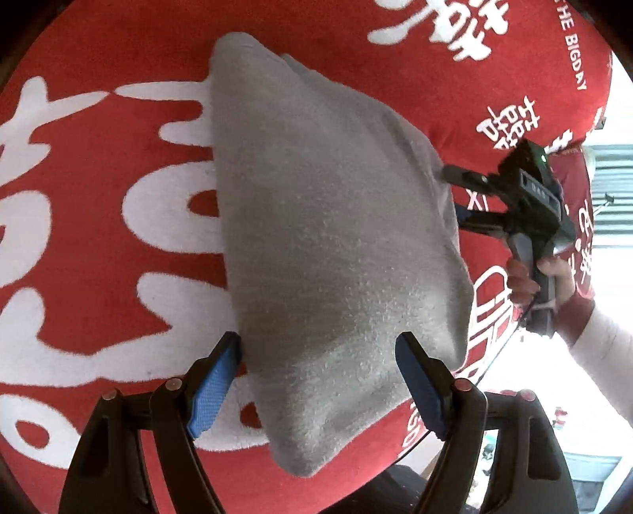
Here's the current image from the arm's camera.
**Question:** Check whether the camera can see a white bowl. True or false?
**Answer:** false

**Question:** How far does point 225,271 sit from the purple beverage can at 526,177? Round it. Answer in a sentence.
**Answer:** This photo doesn't show any purple beverage can.

**Question:** Give a pixel on the folded grey fleece cloth, and its distance along the optical axis in centimetres.
**Answer:** 327,244, 14 cm

**Question:** So how far away from us is point 273,263 in this picture? Round it. Answer in a sentence.
**Answer:** The camera is separated from point 273,263 by 14 cm.

